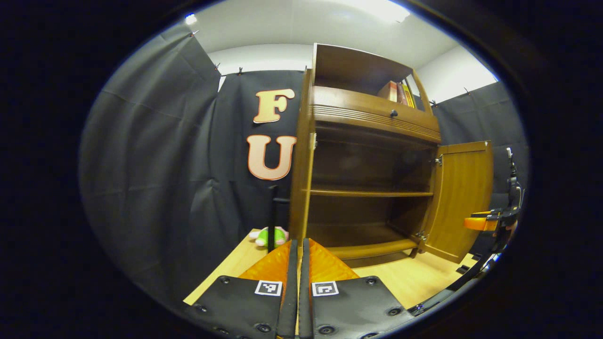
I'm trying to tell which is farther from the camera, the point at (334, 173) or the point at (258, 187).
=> The point at (258, 187).
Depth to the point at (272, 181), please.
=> 1026 millimeters.
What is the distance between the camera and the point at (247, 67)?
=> 1025 millimeters.
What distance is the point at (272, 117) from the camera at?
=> 986 millimeters.
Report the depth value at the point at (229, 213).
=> 1012 millimeters.
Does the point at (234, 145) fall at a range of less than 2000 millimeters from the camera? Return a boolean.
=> True
